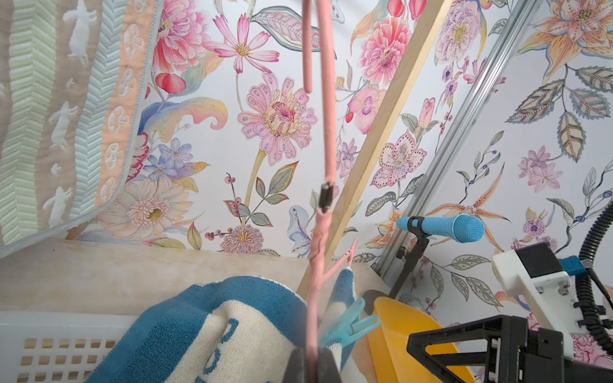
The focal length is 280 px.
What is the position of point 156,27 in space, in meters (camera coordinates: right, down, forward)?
(-0.170, -0.173, 0.332)

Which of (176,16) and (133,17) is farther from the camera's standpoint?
(176,16)

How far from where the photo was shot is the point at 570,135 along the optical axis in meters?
0.577

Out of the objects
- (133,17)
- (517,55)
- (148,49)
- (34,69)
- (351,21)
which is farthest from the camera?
(517,55)

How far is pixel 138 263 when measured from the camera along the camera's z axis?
18.09 inches

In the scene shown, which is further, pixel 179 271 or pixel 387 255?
pixel 387 255

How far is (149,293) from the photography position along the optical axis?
1.365 feet

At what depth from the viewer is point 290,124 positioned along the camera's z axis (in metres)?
0.545

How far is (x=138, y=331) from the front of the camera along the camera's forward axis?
0.800 feet

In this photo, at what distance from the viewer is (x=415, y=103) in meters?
0.672

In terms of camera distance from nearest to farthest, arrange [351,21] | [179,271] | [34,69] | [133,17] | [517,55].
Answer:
[34,69], [133,17], [179,271], [351,21], [517,55]

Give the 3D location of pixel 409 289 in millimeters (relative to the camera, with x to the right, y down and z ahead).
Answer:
(302, 270, 800)

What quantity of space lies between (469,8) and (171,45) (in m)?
0.623

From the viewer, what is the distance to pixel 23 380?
22.4 cm

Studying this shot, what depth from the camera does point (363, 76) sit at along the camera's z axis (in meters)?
0.578

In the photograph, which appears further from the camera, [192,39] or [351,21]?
[351,21]

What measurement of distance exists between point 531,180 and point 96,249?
0.859 m

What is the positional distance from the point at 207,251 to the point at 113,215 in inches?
6.70

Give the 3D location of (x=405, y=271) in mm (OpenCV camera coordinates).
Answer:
(218, 166, 600)

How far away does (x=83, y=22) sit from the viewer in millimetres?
247

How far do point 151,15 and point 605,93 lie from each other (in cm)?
78.9

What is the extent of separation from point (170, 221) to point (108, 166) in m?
0.196

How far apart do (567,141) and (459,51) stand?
0.294 metres
